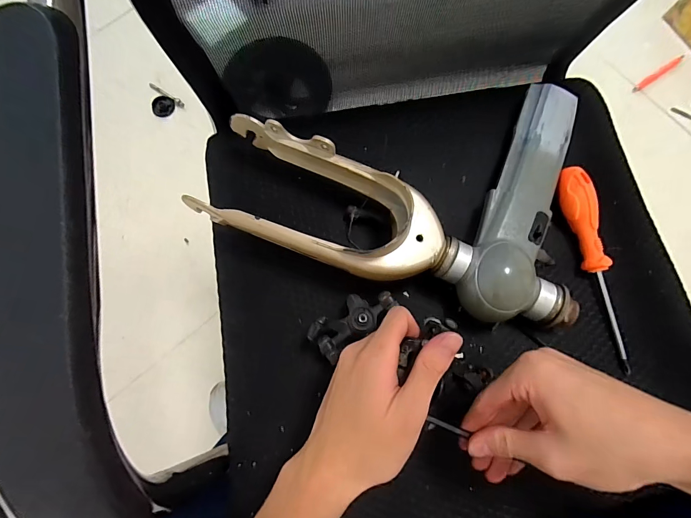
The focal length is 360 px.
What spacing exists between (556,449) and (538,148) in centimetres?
28.1

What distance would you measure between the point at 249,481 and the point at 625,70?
1406 millimetres

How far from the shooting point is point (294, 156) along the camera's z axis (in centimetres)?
35.9

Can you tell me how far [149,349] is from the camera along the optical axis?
2.741ft

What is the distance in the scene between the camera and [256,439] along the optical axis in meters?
0.328

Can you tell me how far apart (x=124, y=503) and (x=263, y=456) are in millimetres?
167

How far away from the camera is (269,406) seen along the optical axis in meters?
0.336

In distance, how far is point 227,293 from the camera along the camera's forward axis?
0.371 m

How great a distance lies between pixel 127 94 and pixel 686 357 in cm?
110.2

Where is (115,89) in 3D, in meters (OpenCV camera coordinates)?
(-0.534, -0.394, 0.834)

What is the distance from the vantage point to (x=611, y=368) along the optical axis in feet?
1.121

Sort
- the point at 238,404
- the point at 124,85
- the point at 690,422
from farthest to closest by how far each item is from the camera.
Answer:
1. the point at 124,85
2. the point at 238,404
3. the point at 690,422

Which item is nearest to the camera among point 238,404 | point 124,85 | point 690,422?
point 690,422

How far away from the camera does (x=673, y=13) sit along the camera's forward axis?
926 millimetres

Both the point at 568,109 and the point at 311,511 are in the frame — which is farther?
the point at 568,109

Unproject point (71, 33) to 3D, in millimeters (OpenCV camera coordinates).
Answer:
(-145, -119, 190)

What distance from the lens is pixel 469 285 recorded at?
32.2 cm

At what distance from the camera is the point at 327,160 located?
340 millimetres

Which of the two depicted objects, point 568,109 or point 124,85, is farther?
point 124,85

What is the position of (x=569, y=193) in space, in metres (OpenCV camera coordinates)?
(0.222, -0.065, 0.357)

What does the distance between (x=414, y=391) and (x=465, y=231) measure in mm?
203

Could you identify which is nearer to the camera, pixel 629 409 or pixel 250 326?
pixel 629 409

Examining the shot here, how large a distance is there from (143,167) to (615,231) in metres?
0.990
